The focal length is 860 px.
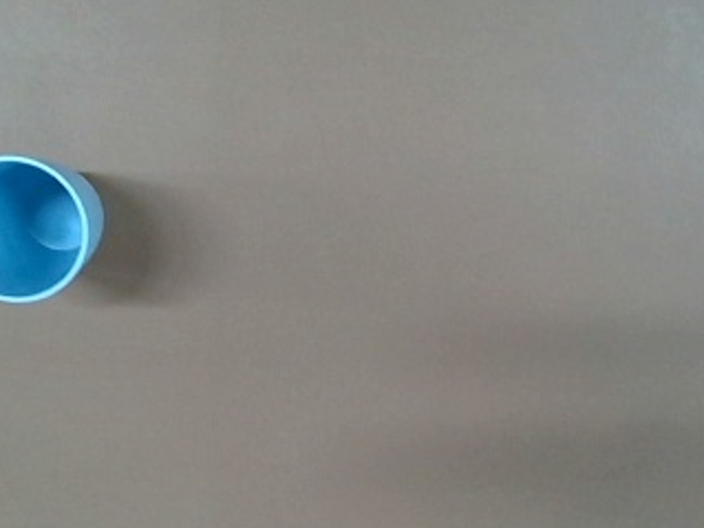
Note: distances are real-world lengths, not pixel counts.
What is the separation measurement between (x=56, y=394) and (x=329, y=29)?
29.7 centimetres

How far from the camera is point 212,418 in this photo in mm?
570

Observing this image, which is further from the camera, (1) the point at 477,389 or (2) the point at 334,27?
(1) the point at 477,389

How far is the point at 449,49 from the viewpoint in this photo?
55.0 cm

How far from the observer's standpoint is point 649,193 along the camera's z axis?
57.3 centimetres

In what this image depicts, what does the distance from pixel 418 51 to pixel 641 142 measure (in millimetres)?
158

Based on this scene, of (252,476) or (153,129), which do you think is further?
(252,476)

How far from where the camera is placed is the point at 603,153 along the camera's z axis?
0.567 meters

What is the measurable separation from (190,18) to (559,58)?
0.768 ft

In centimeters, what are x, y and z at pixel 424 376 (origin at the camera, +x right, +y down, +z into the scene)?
(4.9, 7.6, 57.7)

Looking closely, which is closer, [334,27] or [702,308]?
[334,27]

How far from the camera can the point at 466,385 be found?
0.581 metres

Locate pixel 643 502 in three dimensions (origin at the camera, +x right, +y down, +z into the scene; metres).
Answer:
(0.205, 0.169, 0.602)

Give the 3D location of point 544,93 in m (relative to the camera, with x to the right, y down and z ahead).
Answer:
(0.122, -0.108, 0.559)

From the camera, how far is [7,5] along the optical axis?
0.524 m

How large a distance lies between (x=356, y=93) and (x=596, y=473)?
308mm

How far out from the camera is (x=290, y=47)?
0.542 m

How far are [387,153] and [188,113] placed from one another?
129mm

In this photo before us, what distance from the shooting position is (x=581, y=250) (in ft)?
1.885

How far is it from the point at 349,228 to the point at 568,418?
0.658ft

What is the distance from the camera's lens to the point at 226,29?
1.763ft
